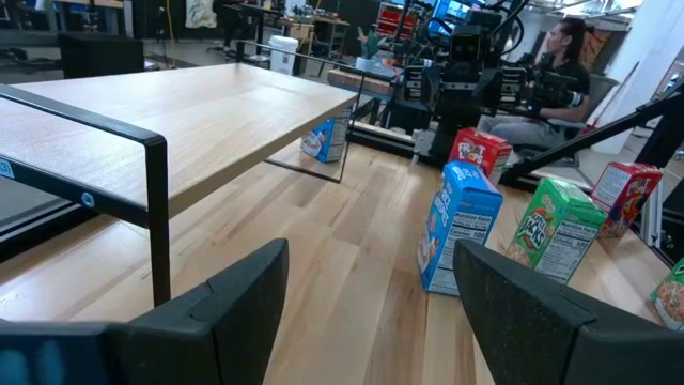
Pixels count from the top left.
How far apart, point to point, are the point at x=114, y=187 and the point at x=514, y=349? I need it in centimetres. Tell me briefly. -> Estimated: 17.6 cm.
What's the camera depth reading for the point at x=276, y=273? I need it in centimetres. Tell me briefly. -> Depth: 9.0 cm.
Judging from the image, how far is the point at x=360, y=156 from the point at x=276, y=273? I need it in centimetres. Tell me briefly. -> About 62.3 cm apart.
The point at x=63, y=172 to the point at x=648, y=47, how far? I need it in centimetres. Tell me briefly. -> About 380.1 cm apart.
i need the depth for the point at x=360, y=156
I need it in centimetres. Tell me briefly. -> Maybe 70.4 cm.
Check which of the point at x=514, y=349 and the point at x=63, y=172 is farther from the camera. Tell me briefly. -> The point at x=63, y=172.
